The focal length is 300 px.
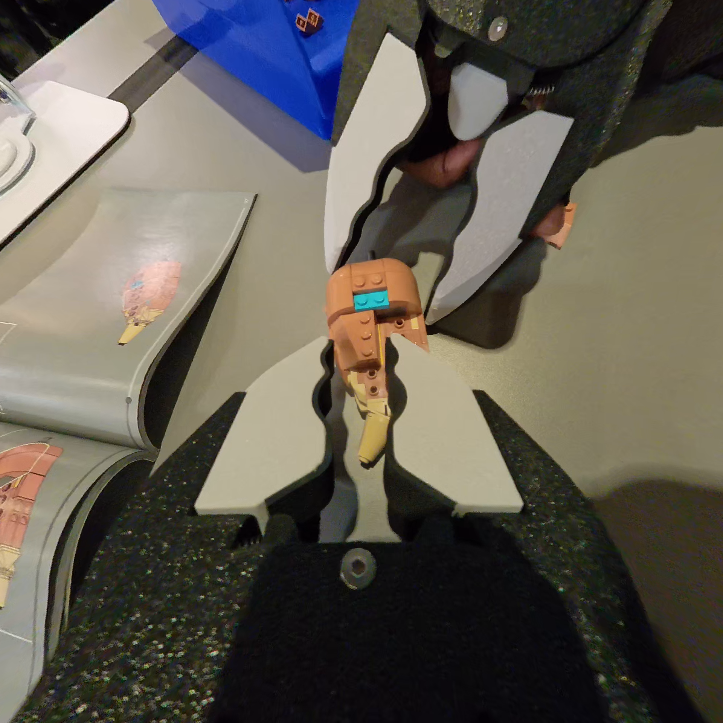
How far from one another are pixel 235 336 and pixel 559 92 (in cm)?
18.0

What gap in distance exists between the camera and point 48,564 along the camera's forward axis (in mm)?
119

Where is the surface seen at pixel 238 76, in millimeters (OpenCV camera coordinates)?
(-106, -248, 263)

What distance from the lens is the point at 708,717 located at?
103 millimetres

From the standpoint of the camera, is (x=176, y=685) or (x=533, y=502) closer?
(x=176, y=685)

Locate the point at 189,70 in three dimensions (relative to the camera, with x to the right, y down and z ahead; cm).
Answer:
(-16.3, -27.6, 28.7)

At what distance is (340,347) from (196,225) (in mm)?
154

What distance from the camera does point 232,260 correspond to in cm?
20.2

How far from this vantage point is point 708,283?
15.4 centimetres

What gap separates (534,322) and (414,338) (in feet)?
0.222

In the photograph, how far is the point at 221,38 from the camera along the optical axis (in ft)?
0.776

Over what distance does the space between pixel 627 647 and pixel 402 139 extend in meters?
0.155

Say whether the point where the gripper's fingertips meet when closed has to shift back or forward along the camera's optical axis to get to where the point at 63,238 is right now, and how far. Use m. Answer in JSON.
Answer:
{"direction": "forward", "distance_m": 0.086}

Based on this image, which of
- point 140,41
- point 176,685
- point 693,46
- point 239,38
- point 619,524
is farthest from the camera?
point 140,41

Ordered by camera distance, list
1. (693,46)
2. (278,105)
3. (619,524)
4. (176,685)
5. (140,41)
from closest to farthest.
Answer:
(176,685), (619,524), (693,46), (278,105), (140,41)

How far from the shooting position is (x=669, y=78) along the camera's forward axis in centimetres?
19.6

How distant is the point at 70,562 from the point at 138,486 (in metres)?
0.037

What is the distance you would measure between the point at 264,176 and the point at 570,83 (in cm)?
19.3

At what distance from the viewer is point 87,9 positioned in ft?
4.202

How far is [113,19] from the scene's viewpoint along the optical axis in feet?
1.131

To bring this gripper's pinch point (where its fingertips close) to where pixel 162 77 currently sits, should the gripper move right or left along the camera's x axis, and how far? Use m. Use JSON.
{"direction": "left", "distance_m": 0.189}

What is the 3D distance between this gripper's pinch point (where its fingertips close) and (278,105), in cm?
23.1

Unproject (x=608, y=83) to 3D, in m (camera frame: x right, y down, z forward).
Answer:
(0.082, -0.093, 0.101)

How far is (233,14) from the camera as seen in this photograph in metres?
0.196

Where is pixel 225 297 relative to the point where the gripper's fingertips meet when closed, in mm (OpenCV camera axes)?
(-85, -31, 48)

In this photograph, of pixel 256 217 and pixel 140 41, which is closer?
pixel 256 217
